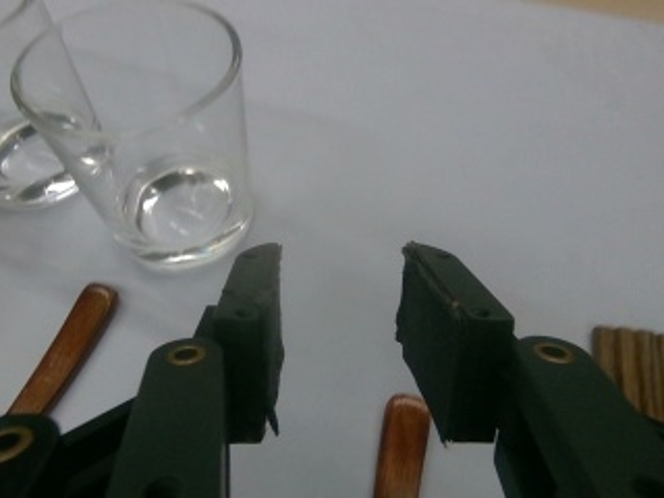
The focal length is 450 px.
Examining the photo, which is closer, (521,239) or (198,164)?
(198,164)

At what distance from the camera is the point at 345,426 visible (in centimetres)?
16.2

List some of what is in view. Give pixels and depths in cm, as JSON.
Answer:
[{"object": "brown spoon handle", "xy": [401, 440], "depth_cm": 15.5}]

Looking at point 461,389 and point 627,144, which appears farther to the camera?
point 627,144

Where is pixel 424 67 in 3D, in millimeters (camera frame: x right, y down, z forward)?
(56, -112, 283)

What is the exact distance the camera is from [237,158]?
163 millimetres

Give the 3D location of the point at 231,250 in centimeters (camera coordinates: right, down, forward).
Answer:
(-4.5, 0.0, 20.0)

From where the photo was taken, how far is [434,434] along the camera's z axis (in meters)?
0.162

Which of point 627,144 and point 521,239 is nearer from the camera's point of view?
point 521,239

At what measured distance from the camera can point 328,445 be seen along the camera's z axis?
159 millimetres

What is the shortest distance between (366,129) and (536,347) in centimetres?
19.6

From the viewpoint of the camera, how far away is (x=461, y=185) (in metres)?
0.229

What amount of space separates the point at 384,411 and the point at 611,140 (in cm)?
19.7

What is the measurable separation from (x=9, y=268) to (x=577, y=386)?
0.219m

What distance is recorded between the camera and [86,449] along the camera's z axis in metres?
0.059

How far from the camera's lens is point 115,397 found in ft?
0.535

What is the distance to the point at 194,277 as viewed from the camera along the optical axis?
0.631 ft

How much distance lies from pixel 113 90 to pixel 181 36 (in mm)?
36
